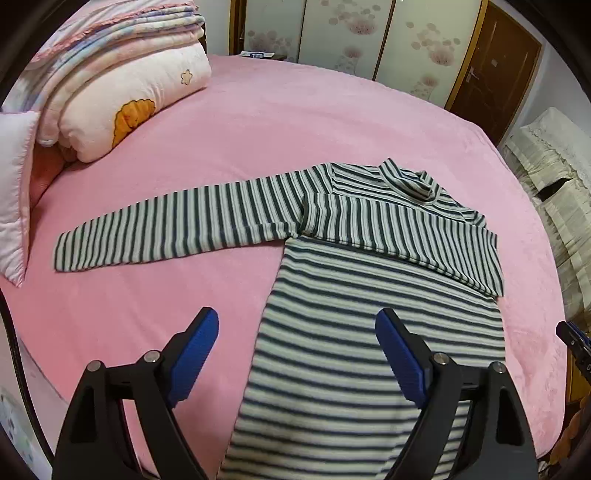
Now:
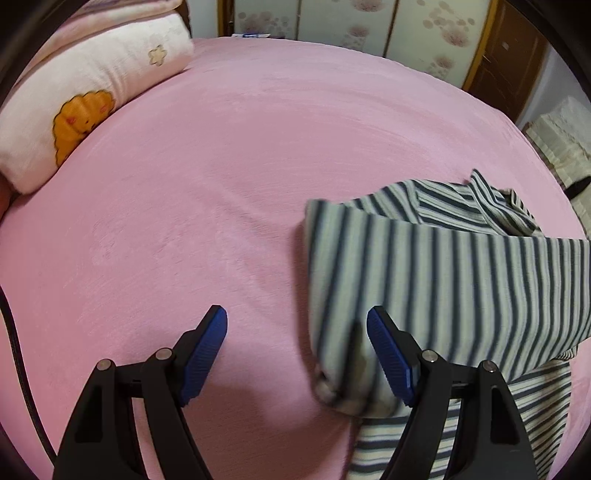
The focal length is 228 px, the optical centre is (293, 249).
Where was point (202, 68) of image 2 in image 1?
[218, 88]
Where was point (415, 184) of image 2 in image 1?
[333, 165]
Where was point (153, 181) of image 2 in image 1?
[197, 160]
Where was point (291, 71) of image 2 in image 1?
[282, 97]
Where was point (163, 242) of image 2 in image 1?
[205, 185]
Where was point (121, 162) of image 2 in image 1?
[173, 149]
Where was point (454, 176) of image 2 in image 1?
[372, 164]
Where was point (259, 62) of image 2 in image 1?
[260, 87]
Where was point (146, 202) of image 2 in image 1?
[194, 169]
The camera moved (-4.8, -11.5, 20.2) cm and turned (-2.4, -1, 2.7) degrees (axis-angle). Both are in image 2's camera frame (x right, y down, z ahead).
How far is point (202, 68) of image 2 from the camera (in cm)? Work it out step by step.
In image 1: (218, 88)
Lens distortion: too large to triangulate
Depth ≈ 45.9 cm
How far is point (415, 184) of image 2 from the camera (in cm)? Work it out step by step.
In image 1: (333, 165)
Lens distortion: too large to triangulate
Depth ≈ 19.8 cm
